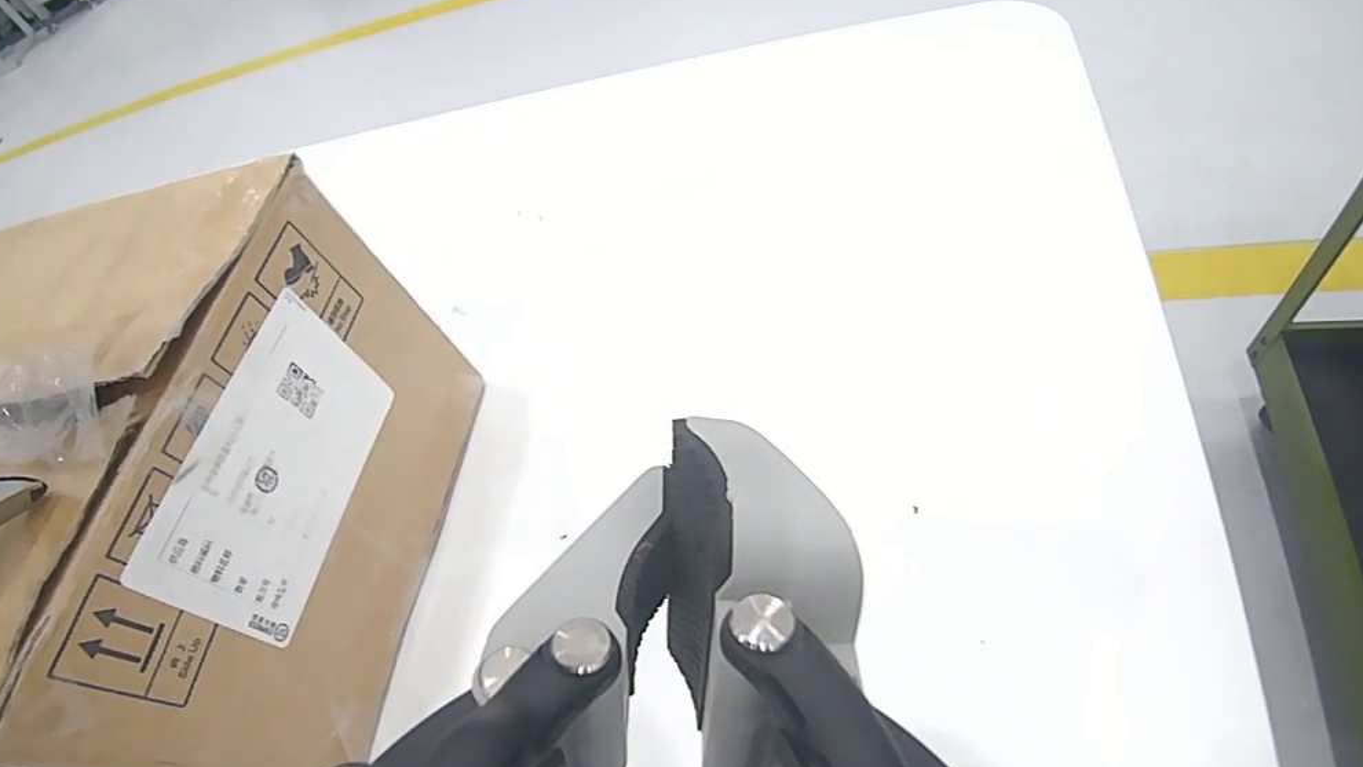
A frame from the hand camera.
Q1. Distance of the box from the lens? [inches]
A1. ~11 inches

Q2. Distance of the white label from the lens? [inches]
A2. ~10 inches

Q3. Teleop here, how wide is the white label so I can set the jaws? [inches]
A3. ~3 inches

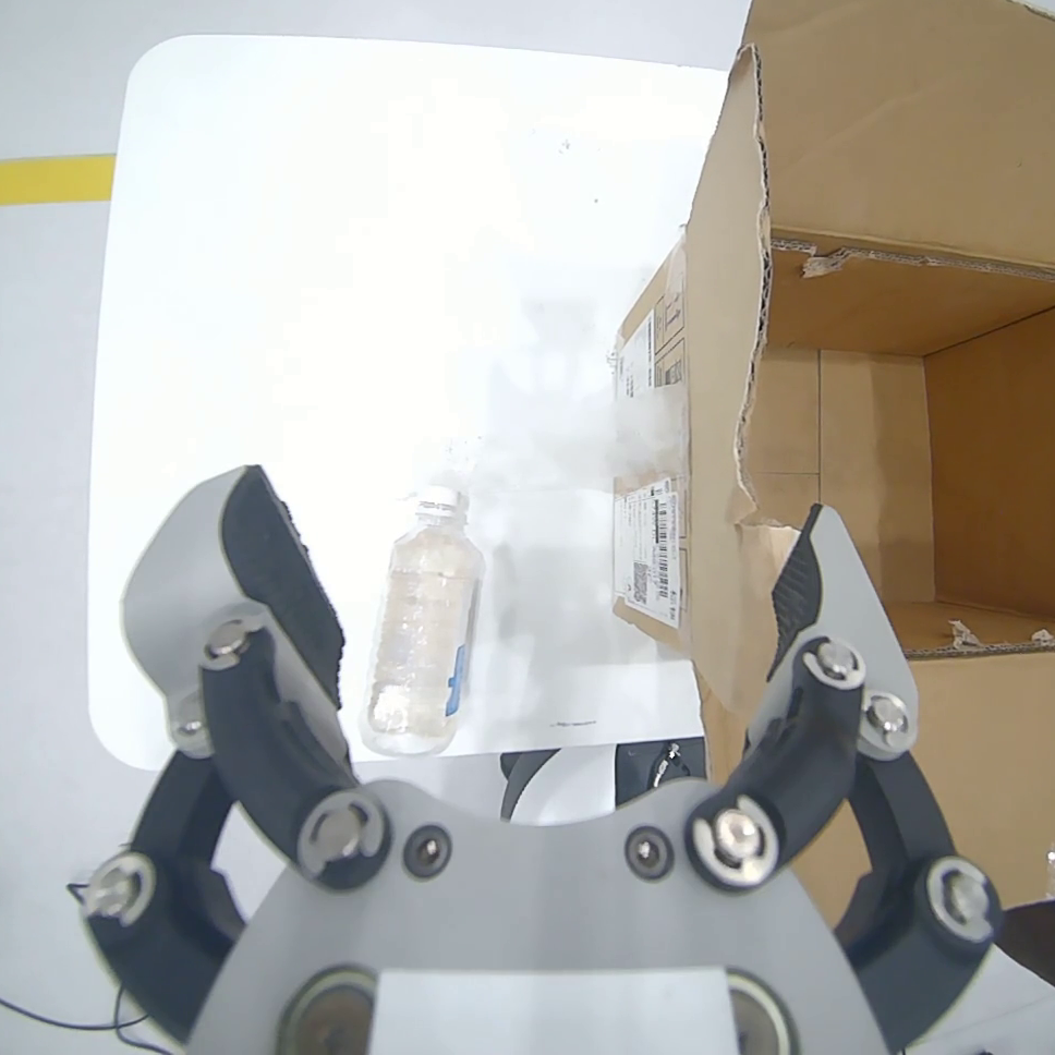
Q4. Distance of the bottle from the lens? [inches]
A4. ~14 inches

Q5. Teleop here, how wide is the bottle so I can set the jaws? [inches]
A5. ~3 inches

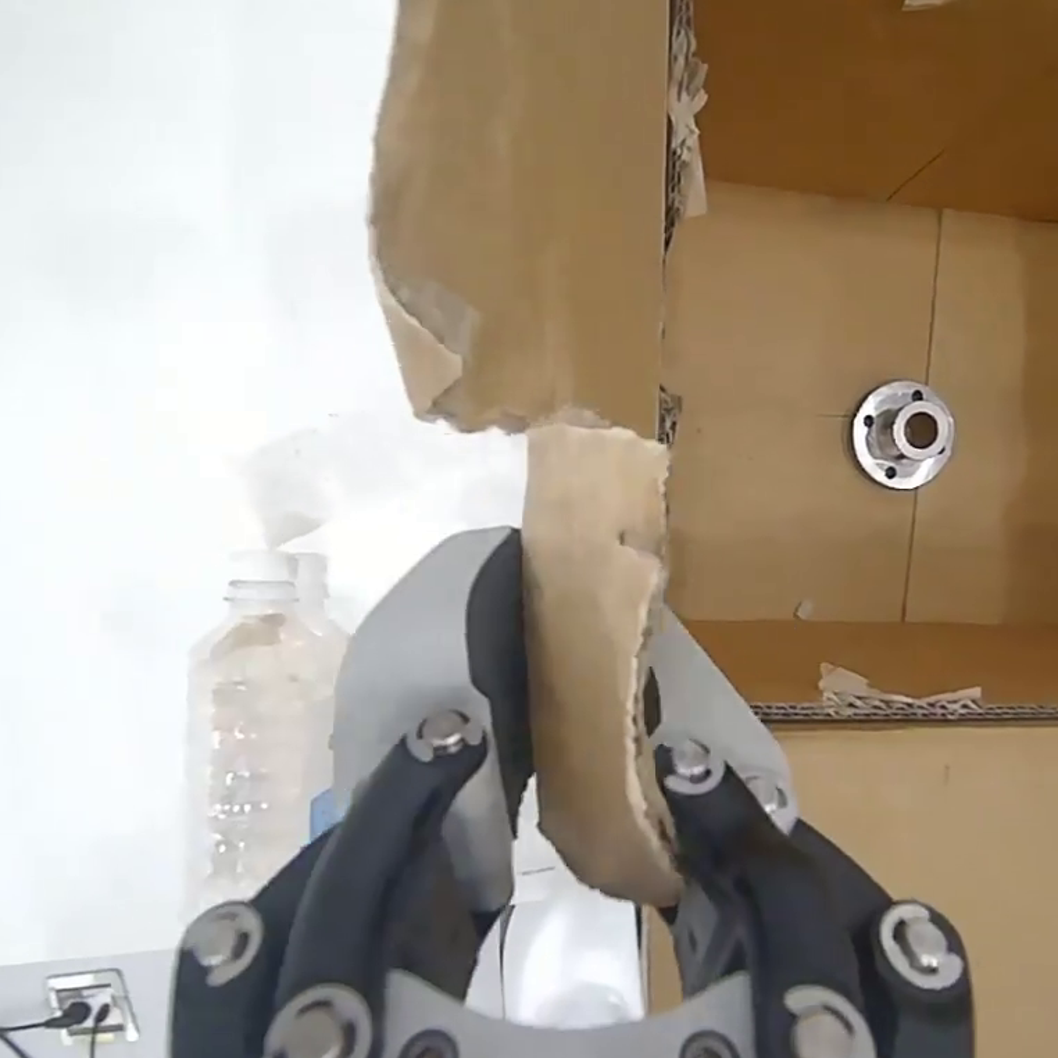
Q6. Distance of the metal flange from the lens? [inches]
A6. ~13 inches

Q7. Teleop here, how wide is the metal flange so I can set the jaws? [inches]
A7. ~2 inches

